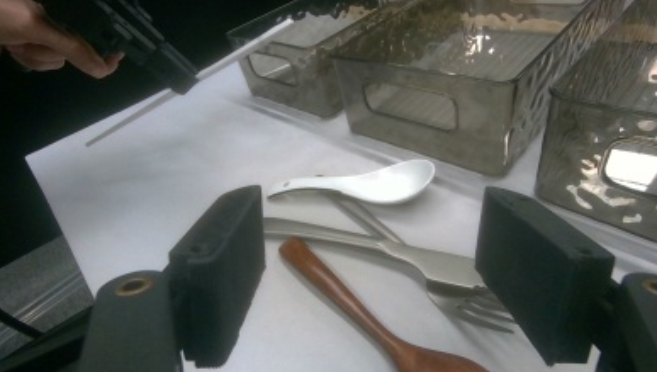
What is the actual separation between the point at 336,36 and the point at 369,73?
78mm

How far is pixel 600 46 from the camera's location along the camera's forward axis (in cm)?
22.2

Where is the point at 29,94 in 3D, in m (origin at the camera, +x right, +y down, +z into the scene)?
(-0.849, -0.261, 1.062)

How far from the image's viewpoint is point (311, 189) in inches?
11.17

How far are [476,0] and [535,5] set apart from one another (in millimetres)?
67

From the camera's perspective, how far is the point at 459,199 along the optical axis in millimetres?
255

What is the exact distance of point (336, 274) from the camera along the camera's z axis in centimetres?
23.3

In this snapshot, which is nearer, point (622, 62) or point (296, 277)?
point (296, 277)

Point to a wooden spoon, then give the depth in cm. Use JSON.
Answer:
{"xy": [377, 330], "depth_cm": 19.3}

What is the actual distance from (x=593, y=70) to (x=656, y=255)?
11.6cm

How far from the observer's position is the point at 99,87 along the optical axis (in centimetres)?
116.6

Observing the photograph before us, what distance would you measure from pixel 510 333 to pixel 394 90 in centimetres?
19.2

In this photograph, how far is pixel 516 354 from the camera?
6.82 inches

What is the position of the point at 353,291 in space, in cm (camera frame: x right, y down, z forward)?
(1.5, 6.3, 22.1)

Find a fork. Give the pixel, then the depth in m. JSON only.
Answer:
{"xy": [445, 301], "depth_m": 0.199}

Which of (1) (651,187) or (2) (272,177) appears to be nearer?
(1) (651,187)

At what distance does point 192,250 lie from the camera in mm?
71

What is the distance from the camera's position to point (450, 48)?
0.430 meters

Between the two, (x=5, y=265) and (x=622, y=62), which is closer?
(x=622, y=62)
